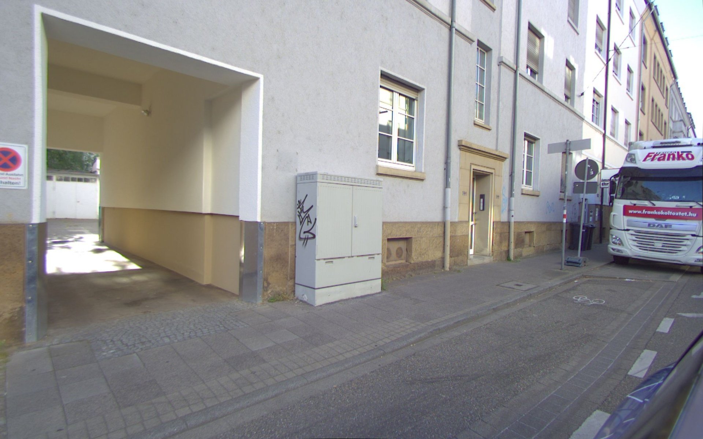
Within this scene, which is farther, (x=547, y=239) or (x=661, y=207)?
(x=547, y=239)

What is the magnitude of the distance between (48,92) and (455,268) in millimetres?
7723

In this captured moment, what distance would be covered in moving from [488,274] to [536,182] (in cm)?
627

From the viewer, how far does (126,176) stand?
10.0 meters

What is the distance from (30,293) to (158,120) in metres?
4.15

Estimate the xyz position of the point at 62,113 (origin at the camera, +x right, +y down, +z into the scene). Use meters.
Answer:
(-9.14, -3.15, 11.69)

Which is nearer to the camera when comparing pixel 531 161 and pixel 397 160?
pixel 397 160

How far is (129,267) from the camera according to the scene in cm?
750

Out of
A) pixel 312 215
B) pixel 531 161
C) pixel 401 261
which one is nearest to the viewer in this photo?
pixel 312 215

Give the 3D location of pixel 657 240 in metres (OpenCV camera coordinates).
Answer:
(8.68, 0.68, 10.16)

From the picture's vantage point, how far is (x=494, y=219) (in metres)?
10.1

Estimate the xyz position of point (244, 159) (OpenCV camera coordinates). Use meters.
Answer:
(-1.49, -0.78, 5.28)

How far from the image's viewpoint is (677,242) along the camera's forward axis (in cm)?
983

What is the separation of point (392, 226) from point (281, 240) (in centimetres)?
254

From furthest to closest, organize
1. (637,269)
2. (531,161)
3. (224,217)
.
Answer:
(531,161), (637,269), (224,217)

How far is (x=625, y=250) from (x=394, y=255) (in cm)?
790

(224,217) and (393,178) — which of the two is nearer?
(224,217)

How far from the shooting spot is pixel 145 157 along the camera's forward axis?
8.78 metres

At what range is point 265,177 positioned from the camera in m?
5.14

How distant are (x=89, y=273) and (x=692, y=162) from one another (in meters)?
14.5

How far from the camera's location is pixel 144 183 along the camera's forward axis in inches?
347

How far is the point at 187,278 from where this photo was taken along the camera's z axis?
6610 mm

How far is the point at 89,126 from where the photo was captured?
480 inches
